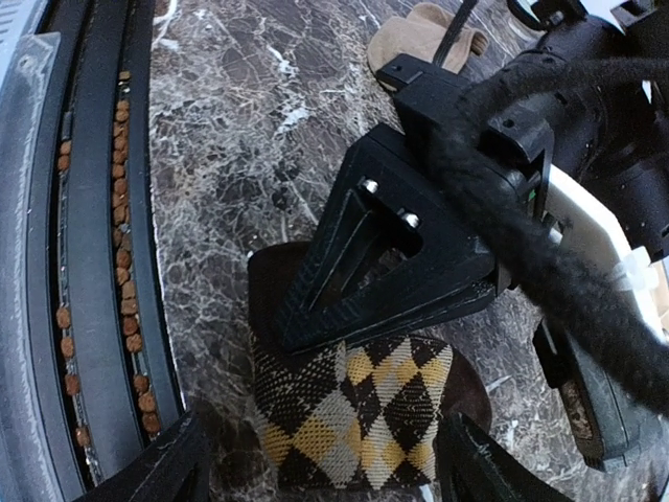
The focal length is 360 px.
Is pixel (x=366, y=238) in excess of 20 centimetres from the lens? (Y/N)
N

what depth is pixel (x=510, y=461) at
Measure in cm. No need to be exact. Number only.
6

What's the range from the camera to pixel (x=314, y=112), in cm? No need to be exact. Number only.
20

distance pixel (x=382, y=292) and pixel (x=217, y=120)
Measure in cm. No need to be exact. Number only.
13

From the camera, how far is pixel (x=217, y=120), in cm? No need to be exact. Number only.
17

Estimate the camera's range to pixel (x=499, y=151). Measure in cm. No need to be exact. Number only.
8

